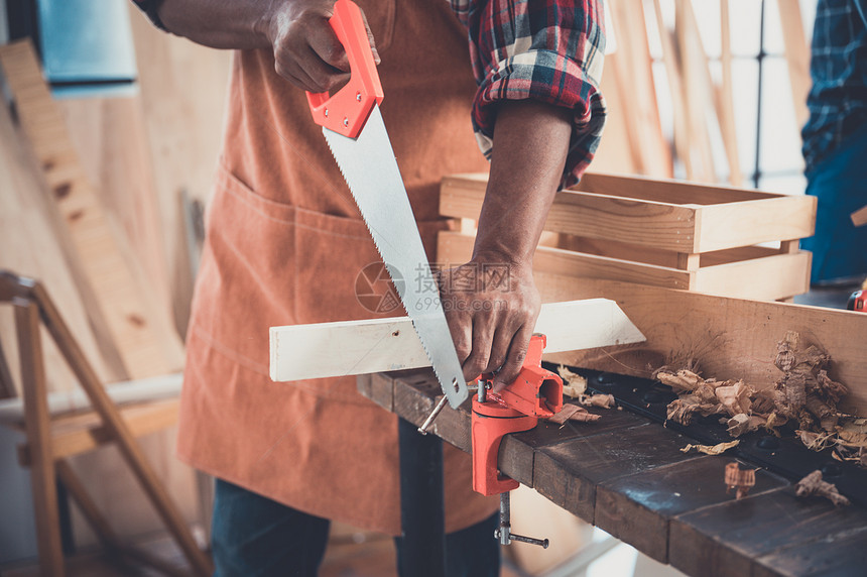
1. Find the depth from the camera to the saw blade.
Looks like 1.16 m.
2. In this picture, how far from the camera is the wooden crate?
Its depth is about 1.25 m.
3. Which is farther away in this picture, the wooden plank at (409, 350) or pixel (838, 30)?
Pixel (838, 30) is further.
